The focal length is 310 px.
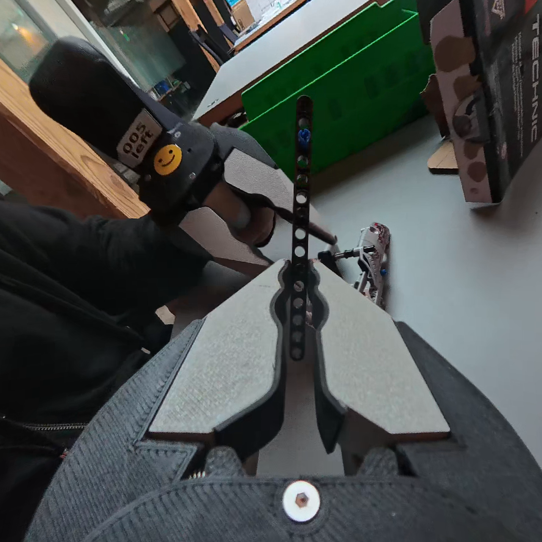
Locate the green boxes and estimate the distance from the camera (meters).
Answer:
[350, 85], 0.356 meters

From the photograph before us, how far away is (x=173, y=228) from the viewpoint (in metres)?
0.236

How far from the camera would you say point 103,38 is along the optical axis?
471.8cm

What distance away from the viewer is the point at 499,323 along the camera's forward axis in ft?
0.557

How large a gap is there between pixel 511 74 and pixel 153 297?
0.419 metres

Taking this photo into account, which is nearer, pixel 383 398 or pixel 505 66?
pixel 383 398

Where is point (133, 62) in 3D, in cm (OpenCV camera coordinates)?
(-201.3, -312.2, 508.0)

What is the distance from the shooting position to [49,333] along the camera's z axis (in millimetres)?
345

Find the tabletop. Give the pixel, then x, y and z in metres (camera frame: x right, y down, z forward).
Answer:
(527, 321), at (0.150, 0.029, 0.162)

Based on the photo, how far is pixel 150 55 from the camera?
5.482 m

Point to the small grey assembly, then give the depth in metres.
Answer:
(371, 262), 0.223 metres

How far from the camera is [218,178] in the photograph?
9.69 inches

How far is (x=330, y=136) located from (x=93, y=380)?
0.404m

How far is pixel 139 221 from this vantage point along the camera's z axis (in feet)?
1.327

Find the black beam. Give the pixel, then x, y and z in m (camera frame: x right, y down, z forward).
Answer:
(300, 203), at (0.015, -0.030, 0.140)

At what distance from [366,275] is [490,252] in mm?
89

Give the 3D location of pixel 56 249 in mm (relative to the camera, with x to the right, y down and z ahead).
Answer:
(-249, -24, 393)

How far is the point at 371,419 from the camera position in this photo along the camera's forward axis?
0.062m

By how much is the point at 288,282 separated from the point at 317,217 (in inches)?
3.33

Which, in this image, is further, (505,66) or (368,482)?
(505,66)

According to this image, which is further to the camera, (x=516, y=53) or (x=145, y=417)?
(x=516, y=53)
